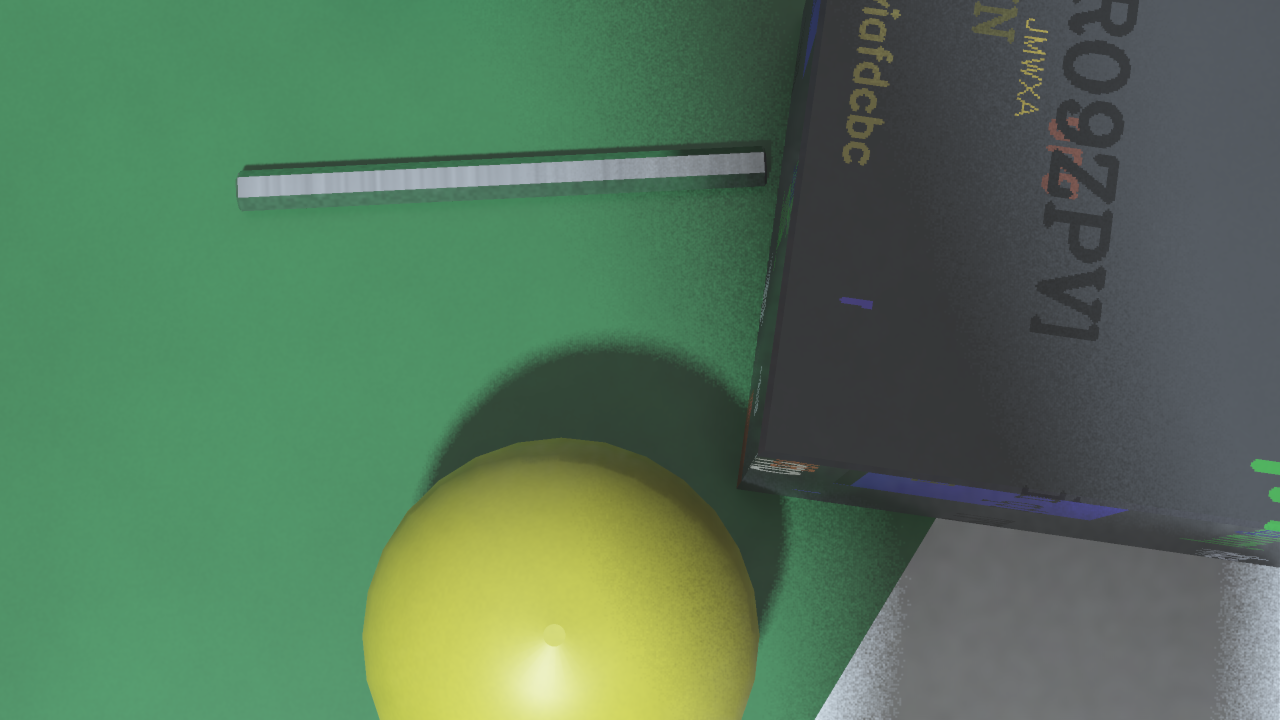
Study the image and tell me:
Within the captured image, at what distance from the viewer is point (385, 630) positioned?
31.1 cm

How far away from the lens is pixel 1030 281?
29.5 centimetres

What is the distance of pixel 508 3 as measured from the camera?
1.205ft

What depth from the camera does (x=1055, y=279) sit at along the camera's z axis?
0.295 m

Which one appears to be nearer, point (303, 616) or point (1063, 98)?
point (1063, 98)

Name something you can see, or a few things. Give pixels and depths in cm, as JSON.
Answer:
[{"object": "ball", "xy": [561, 595], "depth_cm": 30.0}]

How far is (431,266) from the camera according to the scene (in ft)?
1.188

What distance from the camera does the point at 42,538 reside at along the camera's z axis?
0.357 metres

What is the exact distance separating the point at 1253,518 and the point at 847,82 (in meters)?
0.077

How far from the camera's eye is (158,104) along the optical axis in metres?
0.365

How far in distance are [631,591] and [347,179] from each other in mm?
93

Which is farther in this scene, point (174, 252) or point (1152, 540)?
point (174, 252)

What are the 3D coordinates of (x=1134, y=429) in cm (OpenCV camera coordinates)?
(6.4, 0.9, 29.3)

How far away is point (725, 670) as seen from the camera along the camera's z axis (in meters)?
0.310

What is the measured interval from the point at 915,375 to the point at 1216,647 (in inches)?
3.67

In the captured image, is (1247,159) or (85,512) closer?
(1247,159)

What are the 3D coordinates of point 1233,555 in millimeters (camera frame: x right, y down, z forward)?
(90, 30, 344)

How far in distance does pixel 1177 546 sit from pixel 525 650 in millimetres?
106
